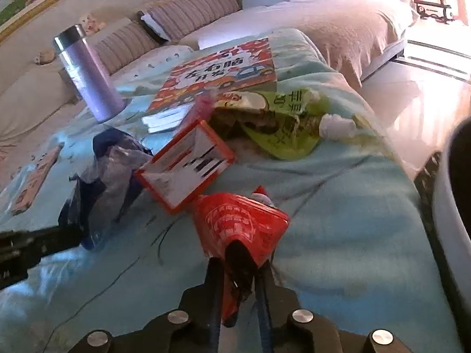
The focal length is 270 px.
Q: If a loop walks image rows from top to bottom, which of the green pouch or the red packet near (241, 227) does it hit last?
A: the red packet
Q: When handing tools across in bottom-to-top image order, which of the red packet near (241, 227) or the green pouch passes over last?
A: the green pouch
